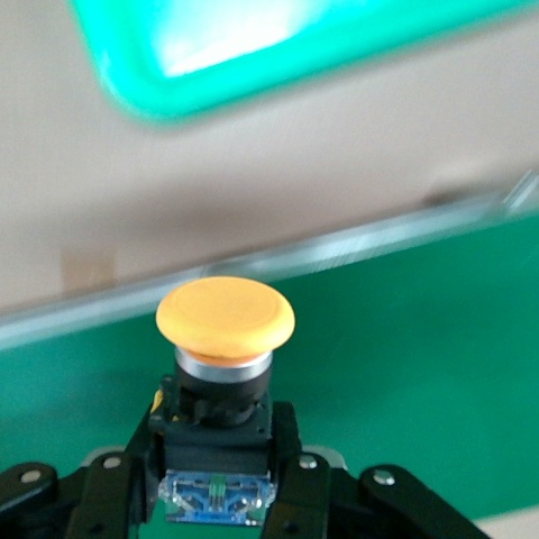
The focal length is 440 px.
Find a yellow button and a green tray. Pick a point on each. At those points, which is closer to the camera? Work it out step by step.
Yellow button: pixel (228, 319), depth ≈ 12.4 cm
Green tray: pixel (445, 356), depth ≈ 18.4 cm
Comparison: 12.4 < 18.4
Answer: yellow button
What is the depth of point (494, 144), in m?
0.227
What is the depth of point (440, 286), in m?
0.177
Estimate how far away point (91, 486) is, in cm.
10.6
